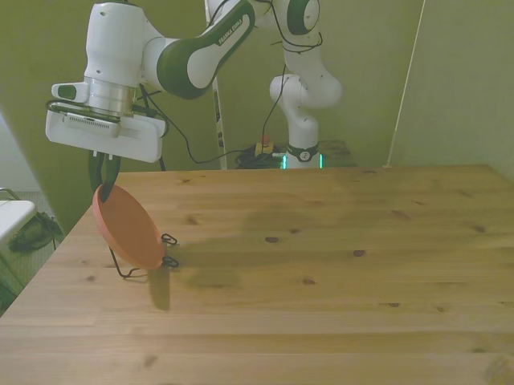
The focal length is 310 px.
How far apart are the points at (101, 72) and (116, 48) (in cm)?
4.6
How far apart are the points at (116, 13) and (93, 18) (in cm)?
3.8
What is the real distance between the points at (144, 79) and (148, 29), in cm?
8.5
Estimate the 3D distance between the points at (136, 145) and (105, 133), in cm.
5.6
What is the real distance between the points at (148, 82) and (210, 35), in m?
0.141
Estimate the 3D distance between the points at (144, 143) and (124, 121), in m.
0.050
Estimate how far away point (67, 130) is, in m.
0.555
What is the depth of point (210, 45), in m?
0.541
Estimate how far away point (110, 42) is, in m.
0.493
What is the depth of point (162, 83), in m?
0.543
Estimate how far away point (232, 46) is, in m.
0.590
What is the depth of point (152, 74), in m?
0.549
